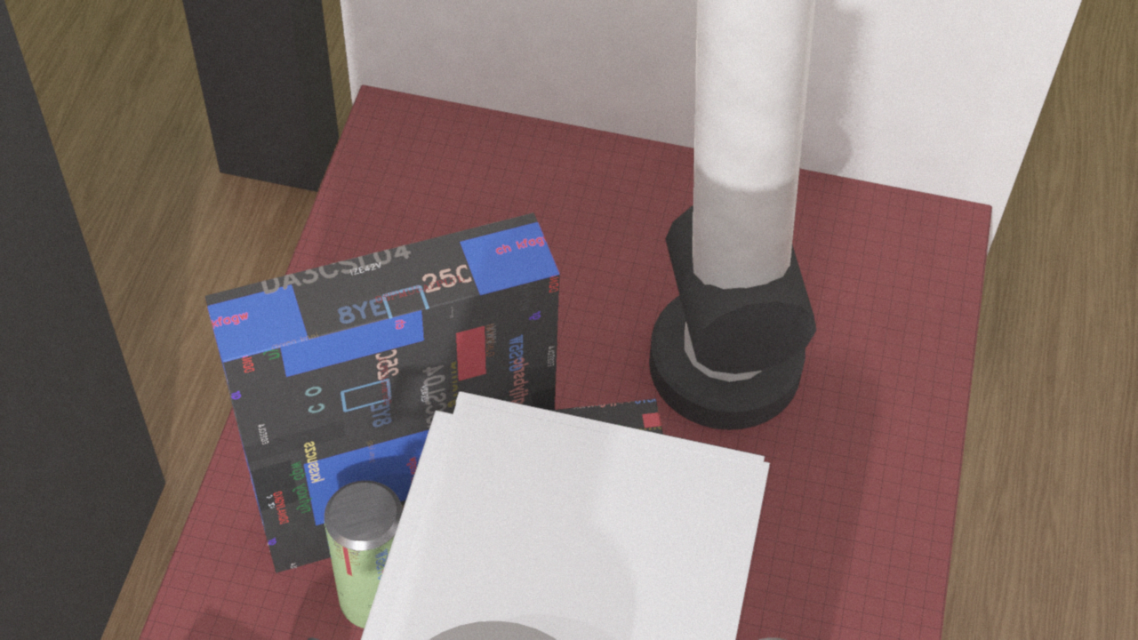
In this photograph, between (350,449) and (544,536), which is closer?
(544,536)

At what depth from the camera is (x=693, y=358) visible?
1.365 metres

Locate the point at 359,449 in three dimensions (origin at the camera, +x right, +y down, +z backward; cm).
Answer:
(-14.3, 8.8, -119.8)

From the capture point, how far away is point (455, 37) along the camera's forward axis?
1.499 m

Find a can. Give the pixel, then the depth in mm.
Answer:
(360,542), 1168 mm

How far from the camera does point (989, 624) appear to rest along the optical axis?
2.289 m

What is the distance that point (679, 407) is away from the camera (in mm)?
1375

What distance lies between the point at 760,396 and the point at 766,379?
17 millimetres

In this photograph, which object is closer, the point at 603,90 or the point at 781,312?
the point at 781,312

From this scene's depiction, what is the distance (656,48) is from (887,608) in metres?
0.493

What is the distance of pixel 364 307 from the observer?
1.089 metres

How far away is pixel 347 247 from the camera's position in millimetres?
1473

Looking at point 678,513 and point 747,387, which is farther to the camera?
point 747,387

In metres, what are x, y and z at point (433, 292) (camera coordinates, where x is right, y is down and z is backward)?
(-0.085, -0.017, -1.097)

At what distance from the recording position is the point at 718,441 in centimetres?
137.4

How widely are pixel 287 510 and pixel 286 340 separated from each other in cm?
20.1

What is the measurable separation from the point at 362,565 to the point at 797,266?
0.388 m

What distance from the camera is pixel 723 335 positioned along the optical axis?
1280 mm
